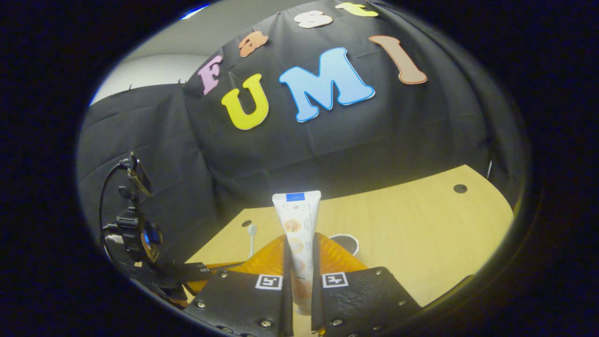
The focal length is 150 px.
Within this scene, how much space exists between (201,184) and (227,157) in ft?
0.939

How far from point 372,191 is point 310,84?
1.663 feet

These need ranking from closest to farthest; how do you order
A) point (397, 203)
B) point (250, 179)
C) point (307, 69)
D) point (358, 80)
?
point (397, 203), point (358, 80), point (307, 69), point (250, 179)

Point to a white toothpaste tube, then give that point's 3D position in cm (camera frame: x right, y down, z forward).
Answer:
(298, 220), at (-0.2, 4.4, 11.8)

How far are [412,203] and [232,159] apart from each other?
0.865 m

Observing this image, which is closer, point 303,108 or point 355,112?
point 355,112

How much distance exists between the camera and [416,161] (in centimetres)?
43.5

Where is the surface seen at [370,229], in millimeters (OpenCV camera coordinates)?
(167, 154, 309)

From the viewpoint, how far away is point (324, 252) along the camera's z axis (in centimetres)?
10.0

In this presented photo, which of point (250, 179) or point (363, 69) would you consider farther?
point (250, 179)

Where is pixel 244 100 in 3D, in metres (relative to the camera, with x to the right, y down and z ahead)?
(-0.287, -0.418, 0.650)

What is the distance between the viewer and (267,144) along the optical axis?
2.223 ft

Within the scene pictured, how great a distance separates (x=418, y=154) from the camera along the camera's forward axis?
0.422 metres

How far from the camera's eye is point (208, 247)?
0.418 meters

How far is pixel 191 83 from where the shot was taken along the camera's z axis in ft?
2.359

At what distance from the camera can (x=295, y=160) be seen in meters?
0.644

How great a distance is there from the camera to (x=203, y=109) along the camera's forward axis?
774mm

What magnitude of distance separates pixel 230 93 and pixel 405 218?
980 mm
